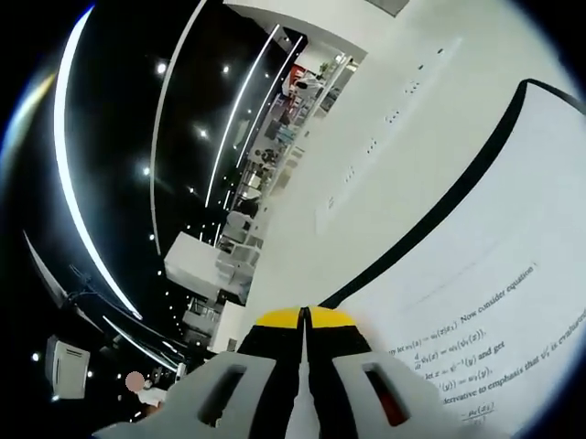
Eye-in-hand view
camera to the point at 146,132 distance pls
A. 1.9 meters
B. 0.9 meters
A.
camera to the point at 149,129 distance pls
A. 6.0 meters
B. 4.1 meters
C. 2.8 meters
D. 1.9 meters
D.
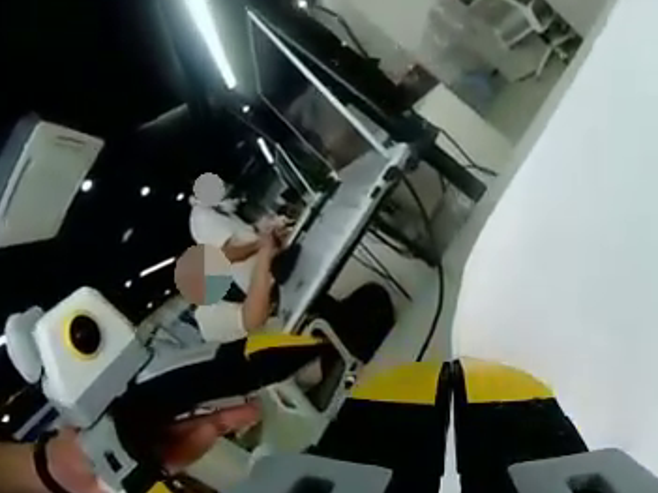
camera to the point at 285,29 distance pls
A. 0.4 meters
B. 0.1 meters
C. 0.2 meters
A.
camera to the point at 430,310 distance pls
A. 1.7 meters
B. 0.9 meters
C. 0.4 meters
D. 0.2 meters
C.
